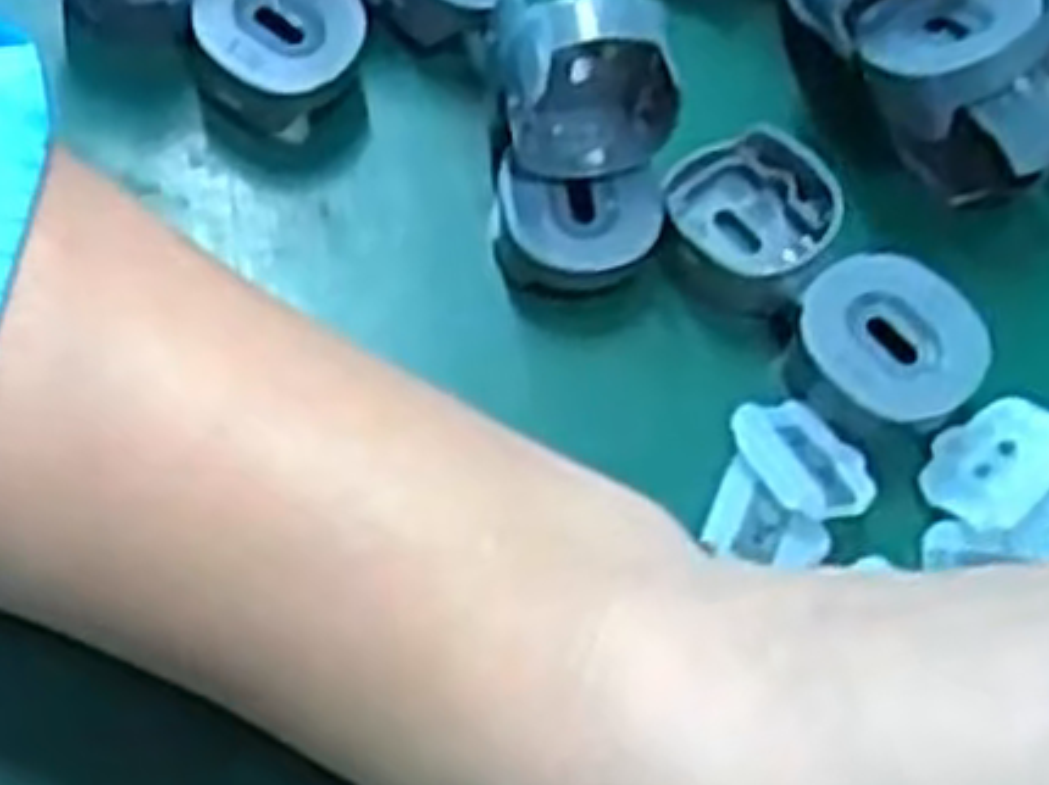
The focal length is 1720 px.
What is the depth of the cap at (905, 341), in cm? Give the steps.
Opposite edges: (796, 341), (991, 341)
Actual span: about 3.0 cm
Apparent span = 991 - 796 = 195 px
Depth = focal length * actual span / apparent span = 1720 * 3.0 / 195 = 26.5 cm
